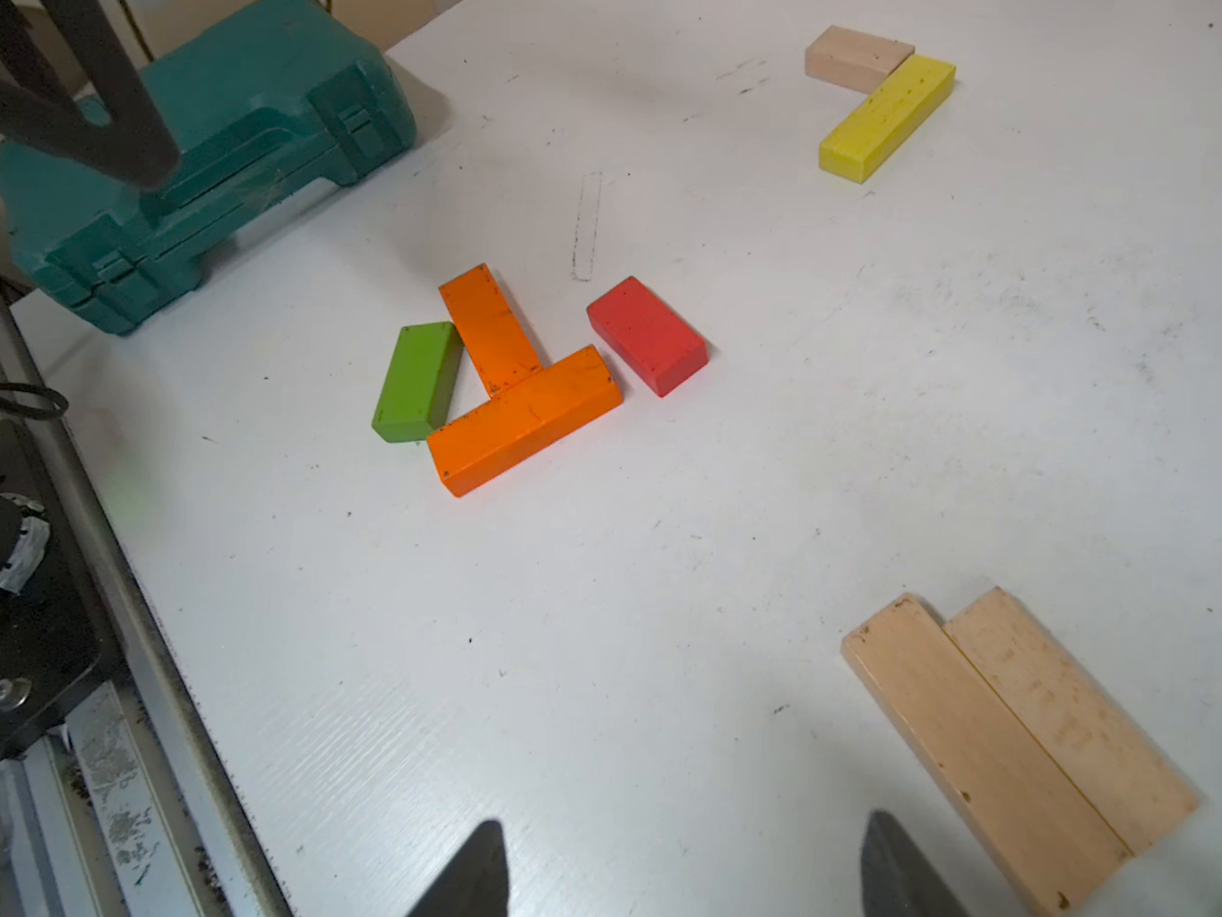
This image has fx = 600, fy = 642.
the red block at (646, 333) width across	3.3 cm
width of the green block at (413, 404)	3.5 cm
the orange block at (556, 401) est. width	3.3 cm
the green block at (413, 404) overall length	6.5 cm
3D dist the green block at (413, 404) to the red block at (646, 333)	11.8 cm
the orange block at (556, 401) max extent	8.9 cm
